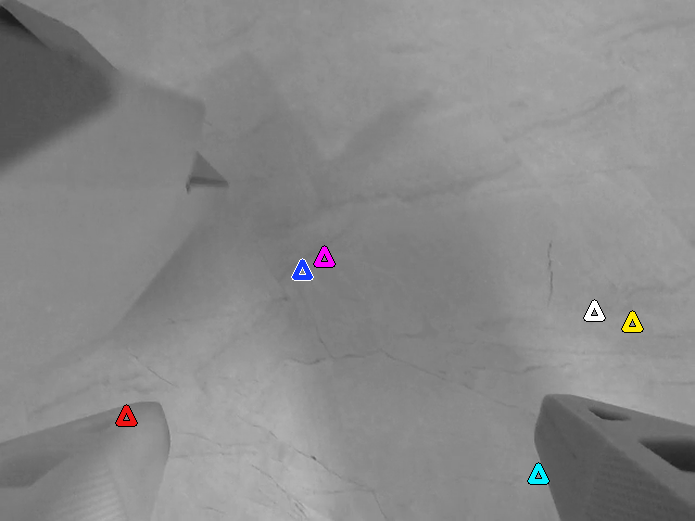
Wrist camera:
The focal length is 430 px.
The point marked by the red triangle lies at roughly 82mm from the camera.
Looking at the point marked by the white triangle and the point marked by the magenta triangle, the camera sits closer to the point marked by the white triangle.
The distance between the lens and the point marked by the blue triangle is 328mm.
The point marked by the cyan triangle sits 244mm from the camera.
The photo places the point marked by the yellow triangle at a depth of 259mm.
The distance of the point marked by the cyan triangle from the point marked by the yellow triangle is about 108mm.
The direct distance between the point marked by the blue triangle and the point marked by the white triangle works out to 201mm.
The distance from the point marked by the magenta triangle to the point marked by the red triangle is 249mm.
